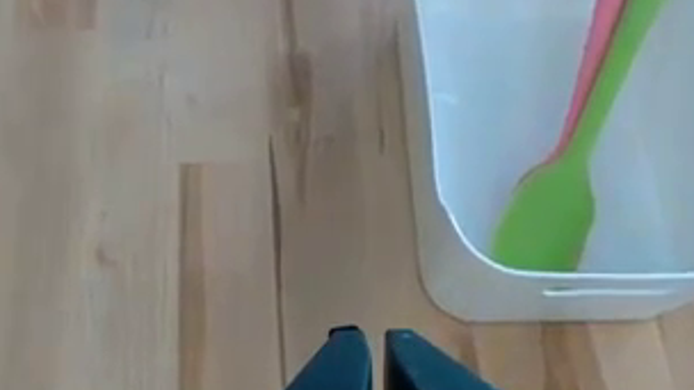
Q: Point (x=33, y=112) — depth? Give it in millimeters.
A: About 358 mm from the camera.
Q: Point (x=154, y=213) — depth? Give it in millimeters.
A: Estimated at 342 mm.
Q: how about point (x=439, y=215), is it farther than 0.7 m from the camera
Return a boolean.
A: False
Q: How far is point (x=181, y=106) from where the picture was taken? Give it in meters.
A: Approximately 0.370 m.
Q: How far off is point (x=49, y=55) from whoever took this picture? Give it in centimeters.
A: I'd say 37.4 cm.
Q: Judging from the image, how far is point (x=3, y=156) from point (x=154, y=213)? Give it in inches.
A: My estimate is 3.0 in.
